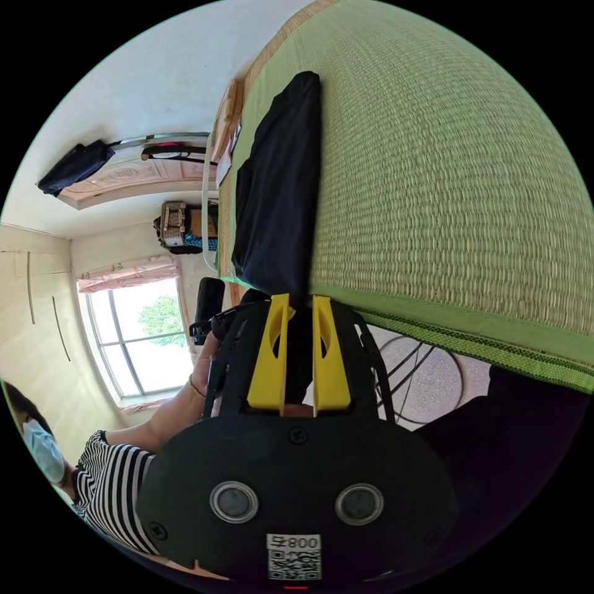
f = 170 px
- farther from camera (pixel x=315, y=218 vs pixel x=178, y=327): Pixel x=178, y=327.
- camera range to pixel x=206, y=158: 82.8 cm.
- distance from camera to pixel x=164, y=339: 307.6 cm.
